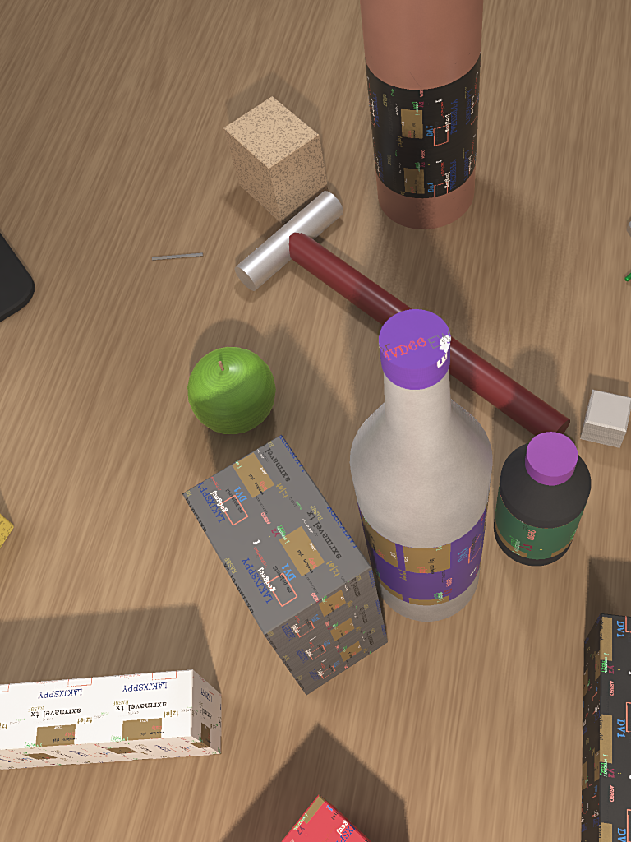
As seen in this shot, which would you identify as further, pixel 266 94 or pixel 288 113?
pixel 266 94

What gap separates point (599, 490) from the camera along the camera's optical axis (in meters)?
0.637

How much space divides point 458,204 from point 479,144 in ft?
0.307

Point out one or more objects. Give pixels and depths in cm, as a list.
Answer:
- cube [606, 418]: 63.1 cm

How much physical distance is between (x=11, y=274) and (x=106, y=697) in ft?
1.423

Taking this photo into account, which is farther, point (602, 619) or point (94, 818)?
point (94, 818)

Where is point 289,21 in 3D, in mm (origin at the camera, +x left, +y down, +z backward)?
(28, -430, -932)

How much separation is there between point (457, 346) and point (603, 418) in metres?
0.124

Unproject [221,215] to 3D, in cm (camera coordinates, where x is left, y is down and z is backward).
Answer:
(8.8, -19.3, -81.2)

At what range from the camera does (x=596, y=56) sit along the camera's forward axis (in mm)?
848

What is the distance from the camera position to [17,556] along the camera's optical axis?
2.205 feet

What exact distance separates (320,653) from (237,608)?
0.113 m

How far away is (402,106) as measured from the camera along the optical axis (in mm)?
656

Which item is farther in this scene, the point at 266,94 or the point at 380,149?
the point at 266,94

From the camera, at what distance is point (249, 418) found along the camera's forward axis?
65.9 cm

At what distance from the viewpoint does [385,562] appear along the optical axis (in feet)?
1.719

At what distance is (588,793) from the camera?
0.516 metres

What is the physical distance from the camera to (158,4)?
0.975 meters
